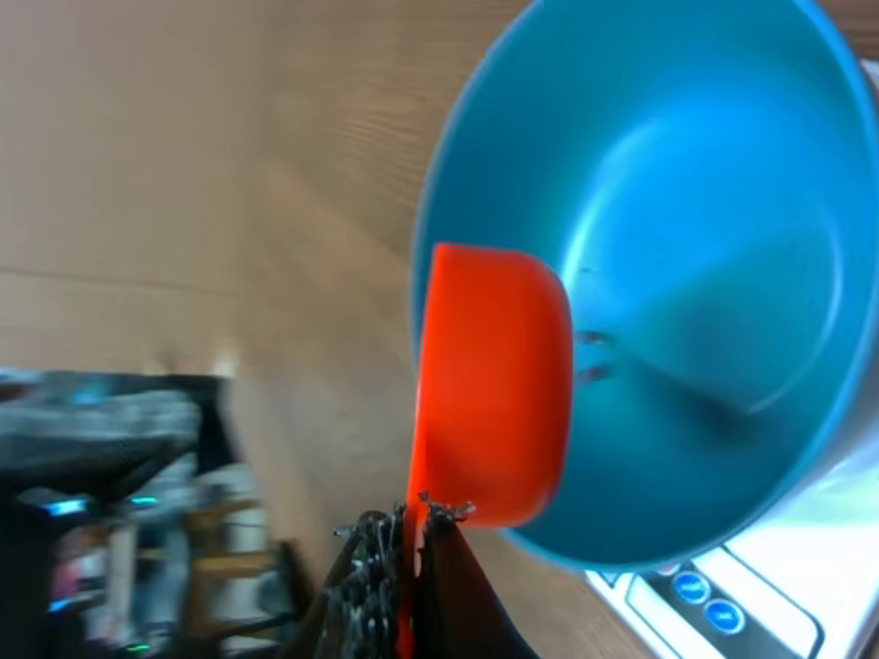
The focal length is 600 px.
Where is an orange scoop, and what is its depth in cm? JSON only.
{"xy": [497, 335], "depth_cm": 11.5}
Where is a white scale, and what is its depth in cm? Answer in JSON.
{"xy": [786, 594], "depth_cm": 18.6}
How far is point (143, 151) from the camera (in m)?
0.828
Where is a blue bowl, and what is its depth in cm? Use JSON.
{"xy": [660, 156], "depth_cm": 21.0}
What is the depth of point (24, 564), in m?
0.256
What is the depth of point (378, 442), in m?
0.490
